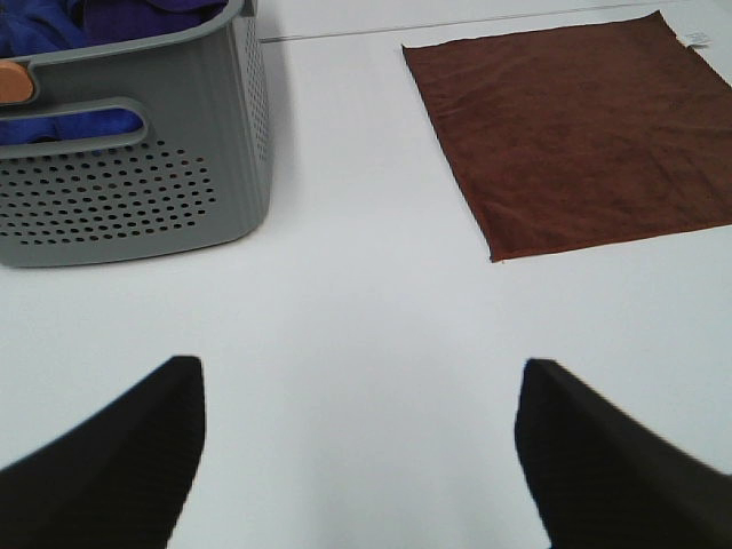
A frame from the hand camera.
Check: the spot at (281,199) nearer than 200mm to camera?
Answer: no
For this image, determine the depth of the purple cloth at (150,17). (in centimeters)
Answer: It's about 50.6cm away.
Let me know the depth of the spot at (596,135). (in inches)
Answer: Close to 22.1in.
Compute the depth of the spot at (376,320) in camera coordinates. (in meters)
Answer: Estimated at 0.425m.
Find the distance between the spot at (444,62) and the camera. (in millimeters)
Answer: Roughly 650mm from the viewpoint.
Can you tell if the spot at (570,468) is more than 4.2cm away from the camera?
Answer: yes
